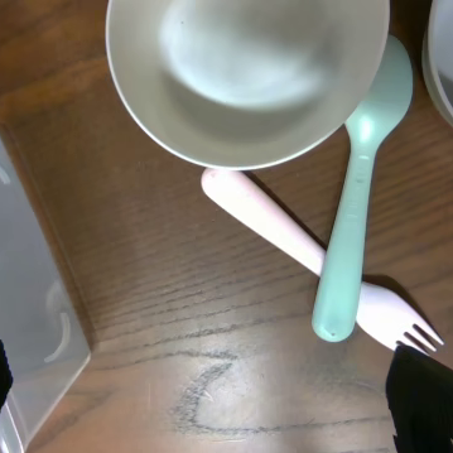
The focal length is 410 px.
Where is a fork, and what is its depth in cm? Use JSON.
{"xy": [390, 321], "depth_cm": 21.7}
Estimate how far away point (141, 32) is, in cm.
20.9
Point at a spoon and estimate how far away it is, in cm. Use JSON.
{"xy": [376, 117], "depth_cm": 20.3}
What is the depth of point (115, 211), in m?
0.246
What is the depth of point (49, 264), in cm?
25.2
